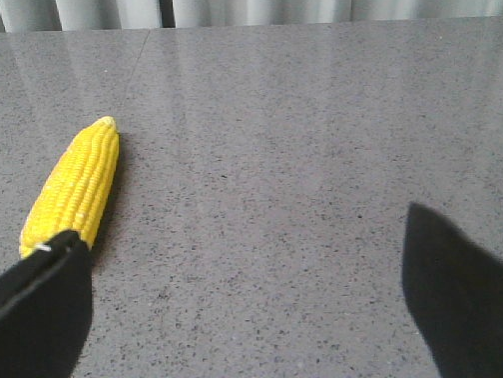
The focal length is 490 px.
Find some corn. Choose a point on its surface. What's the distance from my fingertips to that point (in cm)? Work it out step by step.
Where the fingertips would meet: pixel (253, 261), depth ≈ 11.7 cm
Corn: pixel (74, 187), depth ≈ 37.4 cm
Ahead = object depth − fingertip depth = 37.4 − 11.7 = 25.7 cm
Right of the fingertips ≈ -12.9 cm
Down from the fingertips ≈ 1.4 cm
Distance = √(ahead² + right² + down²) = √(25.7² + (-12.9)² + 1.4²) = 28.8 cm
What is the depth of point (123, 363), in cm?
30.4
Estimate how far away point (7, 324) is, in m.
0.080
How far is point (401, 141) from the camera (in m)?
0.486
